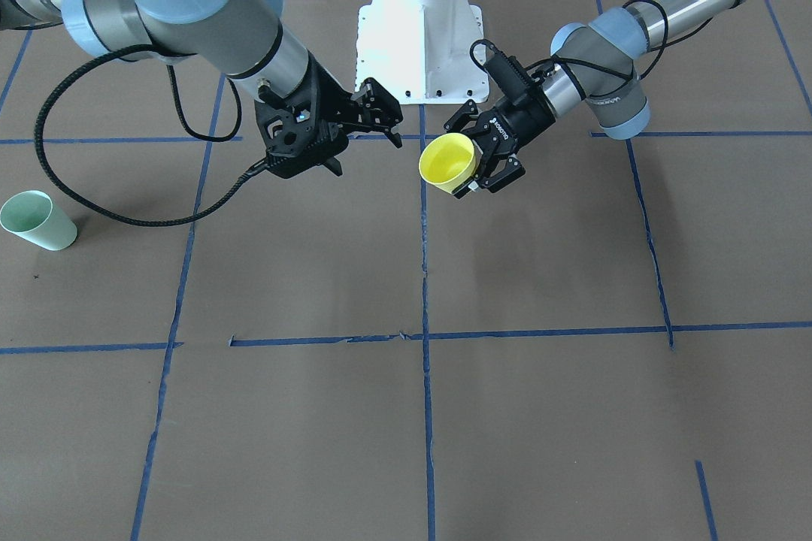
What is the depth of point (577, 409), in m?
0.80
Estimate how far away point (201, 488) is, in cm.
73.0
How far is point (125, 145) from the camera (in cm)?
96.3
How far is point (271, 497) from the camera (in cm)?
73.0
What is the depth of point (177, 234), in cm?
88.7
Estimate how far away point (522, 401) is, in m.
0.80
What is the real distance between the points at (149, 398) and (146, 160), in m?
0.45
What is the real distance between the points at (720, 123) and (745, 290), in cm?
36.6
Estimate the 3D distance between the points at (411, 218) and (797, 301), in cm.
67.9
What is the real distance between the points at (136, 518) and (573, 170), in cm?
88.4
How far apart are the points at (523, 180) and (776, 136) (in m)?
0.53
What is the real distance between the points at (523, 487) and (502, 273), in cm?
33.8
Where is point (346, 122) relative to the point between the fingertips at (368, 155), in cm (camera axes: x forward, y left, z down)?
-8.8, 0.9, -1.9
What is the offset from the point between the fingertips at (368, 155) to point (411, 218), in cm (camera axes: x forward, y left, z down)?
23.7, -3.4, 5.7
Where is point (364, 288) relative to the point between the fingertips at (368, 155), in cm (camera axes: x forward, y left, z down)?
18.1, 4.0, 18.0
